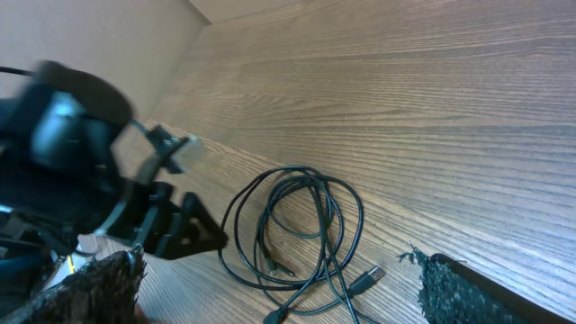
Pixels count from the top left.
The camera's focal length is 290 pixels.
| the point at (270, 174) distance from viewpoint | 48.0 centimetres |
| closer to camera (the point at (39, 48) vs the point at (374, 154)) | The point at (374, 154) |
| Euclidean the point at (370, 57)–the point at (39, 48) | 85.0 centimetres |
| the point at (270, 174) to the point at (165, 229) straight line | 22.9 centimetres |
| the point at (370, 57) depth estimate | 45.5 centimetres |
